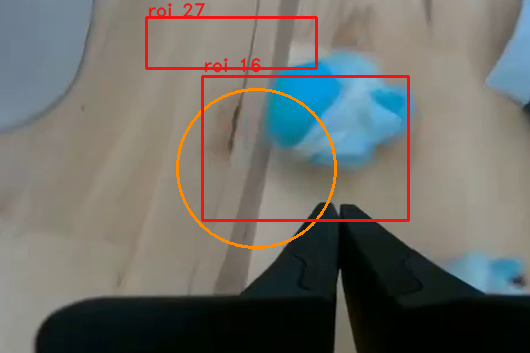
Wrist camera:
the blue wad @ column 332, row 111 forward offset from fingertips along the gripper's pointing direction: 3.9 centimetres
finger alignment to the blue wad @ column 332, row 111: 0.0 centimetres to the left and 2.4 centimetres up
